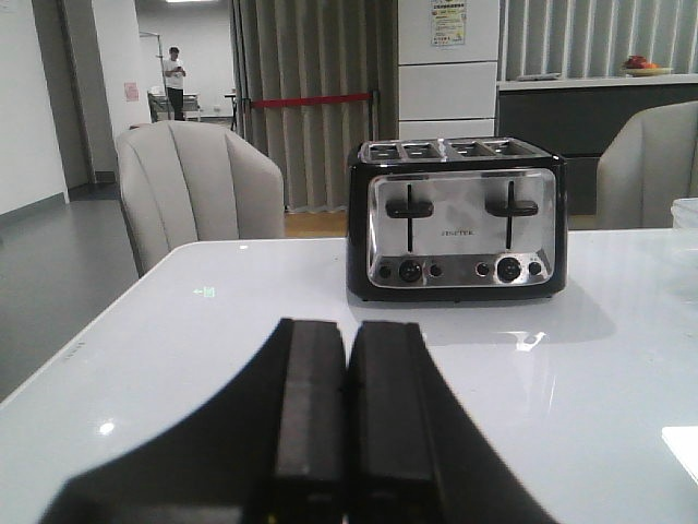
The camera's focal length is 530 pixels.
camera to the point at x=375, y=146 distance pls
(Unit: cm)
About 80.6 cm.

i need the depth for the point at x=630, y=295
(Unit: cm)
About 66.6 cm.

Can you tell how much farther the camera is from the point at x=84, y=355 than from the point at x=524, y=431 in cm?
About 15.4 cm.

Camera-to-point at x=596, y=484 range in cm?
About 36.6 cm.

